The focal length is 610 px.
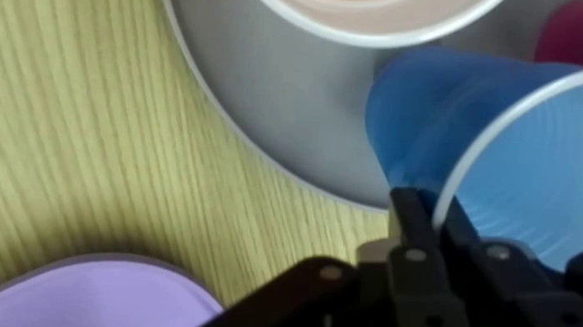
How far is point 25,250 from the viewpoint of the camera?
0.916 ft

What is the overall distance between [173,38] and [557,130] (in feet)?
0.51

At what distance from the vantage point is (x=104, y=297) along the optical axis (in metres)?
0.29

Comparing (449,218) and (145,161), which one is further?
(145,161)

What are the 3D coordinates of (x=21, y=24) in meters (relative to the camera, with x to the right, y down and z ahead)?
(-0.107, -0.055, 0.245)

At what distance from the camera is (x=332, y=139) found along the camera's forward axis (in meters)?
0.28

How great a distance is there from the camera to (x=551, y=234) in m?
0.21

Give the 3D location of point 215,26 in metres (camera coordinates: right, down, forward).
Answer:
(-0.031, -0.056, 0.252)

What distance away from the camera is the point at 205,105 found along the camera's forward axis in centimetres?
27.2

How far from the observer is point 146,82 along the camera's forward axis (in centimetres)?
26.3

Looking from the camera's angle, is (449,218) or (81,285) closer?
(449,218)

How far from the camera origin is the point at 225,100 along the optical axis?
263mm

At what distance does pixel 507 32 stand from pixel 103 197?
20.3 cm

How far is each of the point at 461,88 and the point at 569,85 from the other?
0.04 metres

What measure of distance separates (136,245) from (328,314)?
193mm

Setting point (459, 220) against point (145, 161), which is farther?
point (145, 161)

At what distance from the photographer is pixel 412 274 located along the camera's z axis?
0.394 feet

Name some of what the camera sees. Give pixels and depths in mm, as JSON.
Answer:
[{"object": "tapered blue plastic cup", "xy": [573, 163], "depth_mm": 207}]
